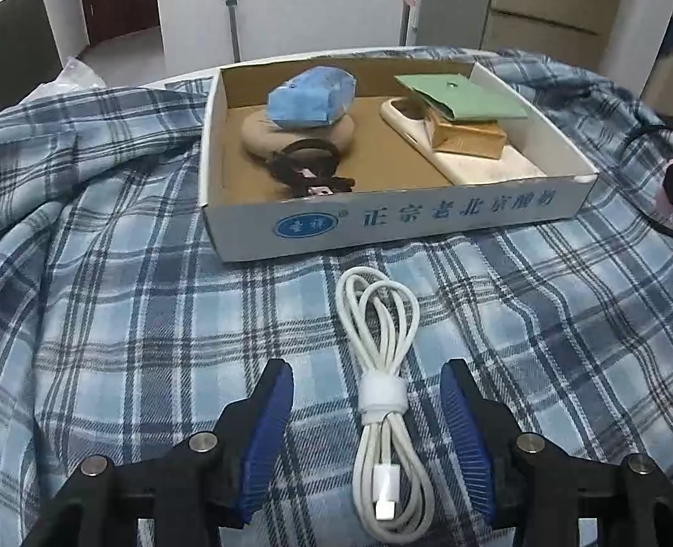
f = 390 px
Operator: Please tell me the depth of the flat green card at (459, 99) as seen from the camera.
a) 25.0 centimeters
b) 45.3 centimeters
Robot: a
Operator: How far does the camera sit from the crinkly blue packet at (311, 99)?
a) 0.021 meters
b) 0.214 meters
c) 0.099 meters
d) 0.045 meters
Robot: b
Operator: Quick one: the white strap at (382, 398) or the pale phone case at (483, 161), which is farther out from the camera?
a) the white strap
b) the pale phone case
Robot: b
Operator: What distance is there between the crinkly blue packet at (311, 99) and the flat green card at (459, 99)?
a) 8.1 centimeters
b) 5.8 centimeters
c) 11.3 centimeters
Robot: c
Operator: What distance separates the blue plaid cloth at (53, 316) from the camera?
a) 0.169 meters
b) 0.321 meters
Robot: a
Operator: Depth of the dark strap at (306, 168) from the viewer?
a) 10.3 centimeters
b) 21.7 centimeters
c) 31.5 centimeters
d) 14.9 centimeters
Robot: b
